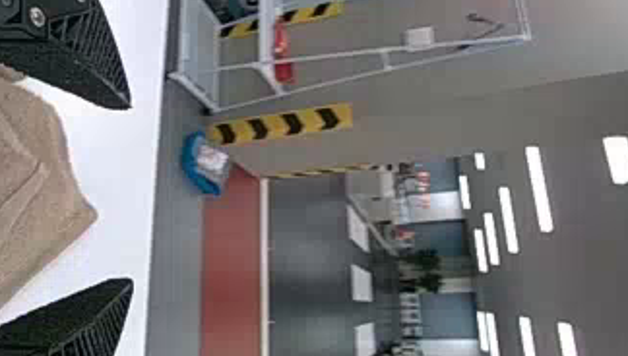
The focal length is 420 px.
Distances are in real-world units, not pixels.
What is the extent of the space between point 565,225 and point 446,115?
3914 mm

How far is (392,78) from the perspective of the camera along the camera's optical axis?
2076 mm

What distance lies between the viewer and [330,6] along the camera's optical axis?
2314mm

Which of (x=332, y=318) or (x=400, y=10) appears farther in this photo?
(x=332, y=318)

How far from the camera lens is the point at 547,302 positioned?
242.03 inches

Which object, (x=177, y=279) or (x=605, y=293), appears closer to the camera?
(x=177, y=279)

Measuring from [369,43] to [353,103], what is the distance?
1.105 feet

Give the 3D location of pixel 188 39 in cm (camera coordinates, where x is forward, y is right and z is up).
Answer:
(205.4, -61.8, 68.1)

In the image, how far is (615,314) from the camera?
3.94 metres

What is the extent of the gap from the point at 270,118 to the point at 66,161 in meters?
1.90

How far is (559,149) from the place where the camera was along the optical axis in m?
5.11

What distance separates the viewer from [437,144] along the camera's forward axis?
97.63 inches

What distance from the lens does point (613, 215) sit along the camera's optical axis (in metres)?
3.83

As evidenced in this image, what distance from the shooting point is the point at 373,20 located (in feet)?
7.27

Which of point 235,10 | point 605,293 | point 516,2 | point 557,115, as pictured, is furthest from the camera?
point 605,293

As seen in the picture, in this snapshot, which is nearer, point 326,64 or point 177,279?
point 177,279

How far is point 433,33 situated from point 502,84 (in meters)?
0.42

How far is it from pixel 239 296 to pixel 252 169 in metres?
0.83

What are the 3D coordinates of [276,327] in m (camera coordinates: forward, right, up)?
(3.077, -0.285, -1.117)

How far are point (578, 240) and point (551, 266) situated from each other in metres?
1.20

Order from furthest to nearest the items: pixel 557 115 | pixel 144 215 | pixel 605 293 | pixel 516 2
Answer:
pixel 605 293, pixel 557 115, pixel 516 2, pixel 144 215

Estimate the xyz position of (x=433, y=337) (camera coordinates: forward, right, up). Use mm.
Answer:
(13470, 3779, -5112)

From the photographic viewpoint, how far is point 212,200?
2315 mm
